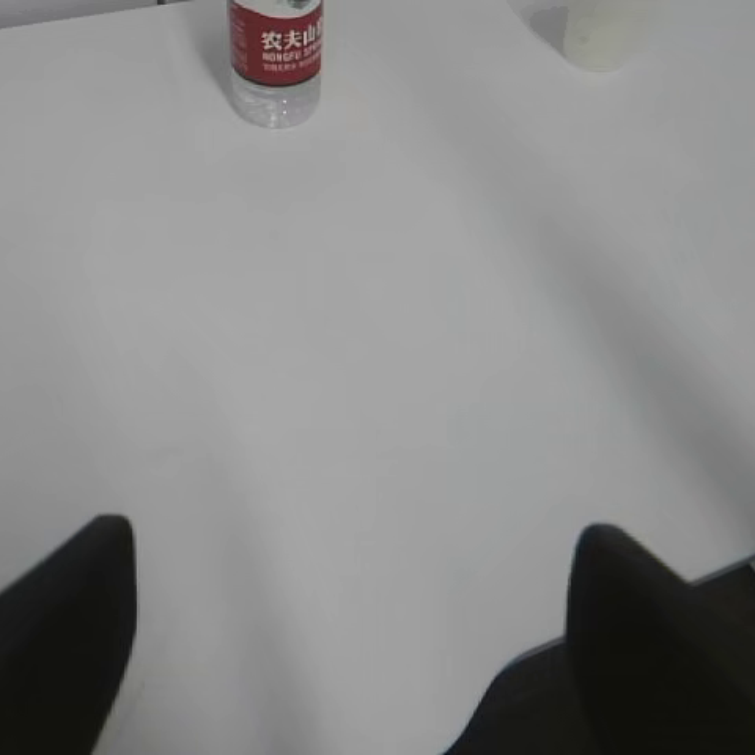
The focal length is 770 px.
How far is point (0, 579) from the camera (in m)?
0.348
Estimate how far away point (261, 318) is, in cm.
45.1
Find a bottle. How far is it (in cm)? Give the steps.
Pixel: (274, 32)
Opposite edges: (232, 64), (320, 64)
Size in the image = 320 - 232 = 88 px
Actual size ~ 6.0 cm
Distance from the camera = focal length * actual size / size in the image = 770 * 6.0 / 88 = 52.5 cm
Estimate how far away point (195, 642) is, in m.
0.334
